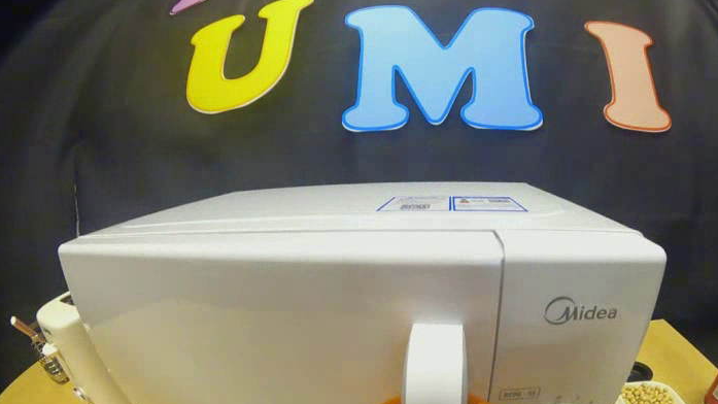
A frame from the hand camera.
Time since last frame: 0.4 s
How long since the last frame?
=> It has been 0.4 s since the last frame.
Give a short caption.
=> A white microwave sits on a table before a dark backdrop with colourful letters.
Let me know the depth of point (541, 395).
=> 4.1 inches
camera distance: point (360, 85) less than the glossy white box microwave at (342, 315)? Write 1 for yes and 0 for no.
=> 0
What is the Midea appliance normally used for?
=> Heating food
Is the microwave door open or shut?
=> The microwave door is shut.
